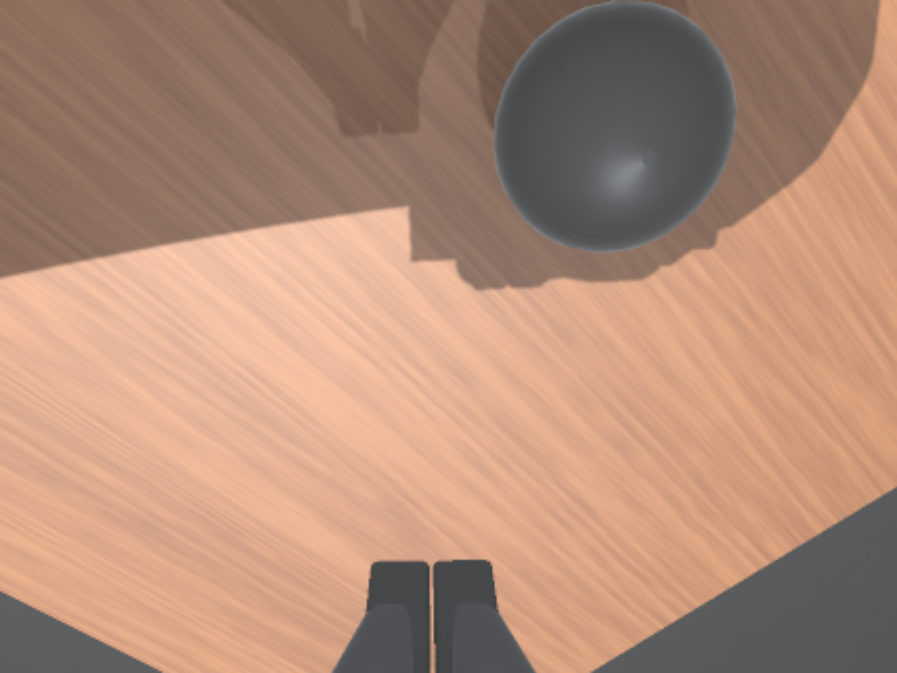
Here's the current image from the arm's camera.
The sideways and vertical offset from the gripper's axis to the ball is 3.8 centimetres right and 7.1 centimetres up.
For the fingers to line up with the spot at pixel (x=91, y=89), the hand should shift 9.1 centimetres left.
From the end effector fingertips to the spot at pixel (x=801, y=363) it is 18.3 centimetres.
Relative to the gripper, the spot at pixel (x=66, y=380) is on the left.
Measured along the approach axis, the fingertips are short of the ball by 5.7 centimetres.
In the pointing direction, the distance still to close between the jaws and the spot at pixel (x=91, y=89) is 10.5 centimetres.
